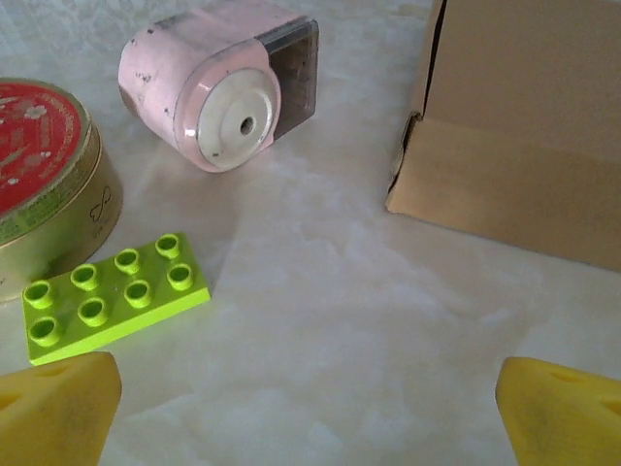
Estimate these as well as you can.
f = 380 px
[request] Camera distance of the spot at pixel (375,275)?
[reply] About 164 millimetres from the camera.
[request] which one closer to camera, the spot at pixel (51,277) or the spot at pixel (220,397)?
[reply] The nearer one is the spot at pixel (220,397).
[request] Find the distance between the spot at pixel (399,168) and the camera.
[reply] 169 millimetres, roughly.
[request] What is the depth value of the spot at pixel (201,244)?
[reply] About 171 millimetres.
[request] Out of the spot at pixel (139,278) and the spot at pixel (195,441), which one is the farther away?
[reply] The spot at pixel (139,278) lies farther out.
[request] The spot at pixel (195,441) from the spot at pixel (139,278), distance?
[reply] They're about 63 millimetres apart.
